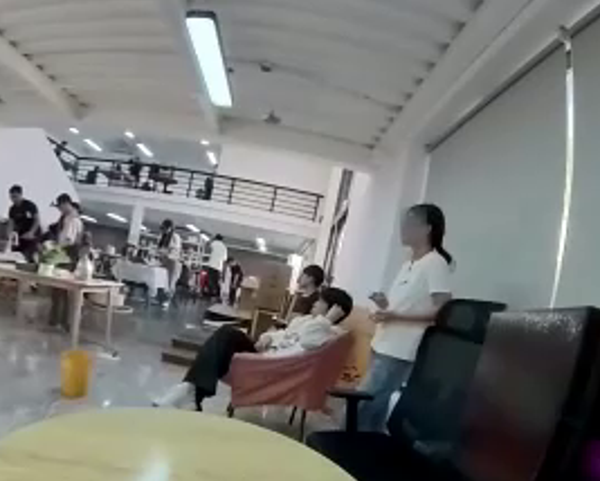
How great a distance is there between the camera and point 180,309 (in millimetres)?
4394

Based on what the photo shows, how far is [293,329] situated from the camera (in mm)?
2079

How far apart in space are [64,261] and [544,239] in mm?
3523

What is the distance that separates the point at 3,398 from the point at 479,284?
9.893ft

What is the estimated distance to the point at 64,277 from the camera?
2.563m

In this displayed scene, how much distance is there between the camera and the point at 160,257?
4.455 metres

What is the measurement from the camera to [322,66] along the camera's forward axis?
2859 mm

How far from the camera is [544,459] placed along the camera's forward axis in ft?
0.817

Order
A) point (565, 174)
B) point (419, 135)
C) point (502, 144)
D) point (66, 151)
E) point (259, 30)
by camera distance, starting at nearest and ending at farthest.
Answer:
point (565, 174) < point (502, 144) < point (259, 30) < point (419, 135) < point (66, 151)

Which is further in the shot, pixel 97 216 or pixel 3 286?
pixel 97 216

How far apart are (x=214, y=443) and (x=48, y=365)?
264.4cm

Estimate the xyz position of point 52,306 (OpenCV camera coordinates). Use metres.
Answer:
(-2.830, 0.621, 3.290)

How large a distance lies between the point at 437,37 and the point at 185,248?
150.79 inches

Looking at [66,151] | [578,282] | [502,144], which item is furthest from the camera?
[66,151]

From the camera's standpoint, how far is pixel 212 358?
1792 mm

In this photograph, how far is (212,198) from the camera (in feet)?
15.463

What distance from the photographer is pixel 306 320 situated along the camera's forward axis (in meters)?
2.068

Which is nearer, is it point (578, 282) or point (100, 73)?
point (578, 282)

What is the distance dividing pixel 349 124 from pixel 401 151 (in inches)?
28.25

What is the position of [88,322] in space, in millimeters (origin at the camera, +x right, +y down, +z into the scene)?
(-2538, 876, 3555)

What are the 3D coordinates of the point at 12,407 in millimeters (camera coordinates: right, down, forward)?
(-1739, 901, 1455)

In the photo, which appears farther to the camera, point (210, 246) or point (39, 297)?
point (210, 246)

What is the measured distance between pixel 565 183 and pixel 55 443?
1.959 metres
